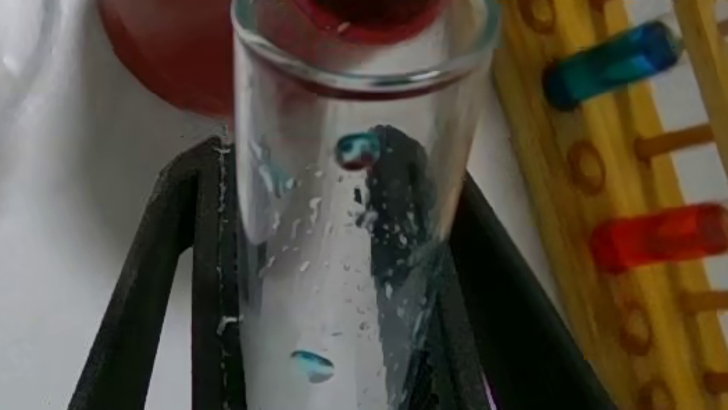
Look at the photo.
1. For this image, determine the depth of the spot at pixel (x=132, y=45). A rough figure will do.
About 24cm.
